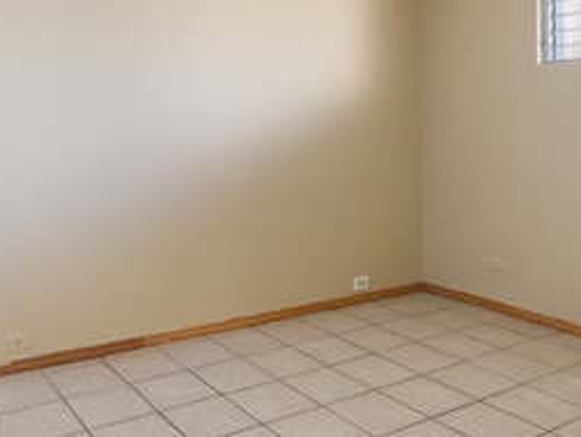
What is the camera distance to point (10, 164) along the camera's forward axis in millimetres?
2854

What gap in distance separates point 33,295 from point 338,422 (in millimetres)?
1596

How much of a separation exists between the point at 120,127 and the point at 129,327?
1128 mm

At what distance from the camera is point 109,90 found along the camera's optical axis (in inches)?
122

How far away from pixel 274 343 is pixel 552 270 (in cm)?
180

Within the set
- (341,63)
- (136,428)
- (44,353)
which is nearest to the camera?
(136,428)

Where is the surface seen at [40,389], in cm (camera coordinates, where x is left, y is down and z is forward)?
(122, 80, 289)

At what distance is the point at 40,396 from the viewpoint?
2.82m

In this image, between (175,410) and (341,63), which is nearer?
(175,410)

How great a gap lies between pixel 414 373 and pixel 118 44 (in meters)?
2.32

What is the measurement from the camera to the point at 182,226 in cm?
352

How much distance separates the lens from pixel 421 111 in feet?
15.2

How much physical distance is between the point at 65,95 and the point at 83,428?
1.59 metres

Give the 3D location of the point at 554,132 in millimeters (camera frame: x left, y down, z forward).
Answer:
(-1589, -566, 3915)

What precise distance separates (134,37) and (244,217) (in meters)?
1.30

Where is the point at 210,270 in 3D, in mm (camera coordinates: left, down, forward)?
(513, 293, 3691)

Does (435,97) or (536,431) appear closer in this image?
(536,431)

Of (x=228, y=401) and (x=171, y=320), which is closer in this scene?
(x=228, y=401)

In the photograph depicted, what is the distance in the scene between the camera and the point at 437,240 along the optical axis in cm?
470

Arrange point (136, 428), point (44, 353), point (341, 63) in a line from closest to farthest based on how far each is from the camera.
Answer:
point (136, 428) → point (44, 353) → point (341, 63)

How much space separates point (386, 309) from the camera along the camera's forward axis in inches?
173

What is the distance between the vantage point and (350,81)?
164 inches

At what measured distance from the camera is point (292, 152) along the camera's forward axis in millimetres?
3937
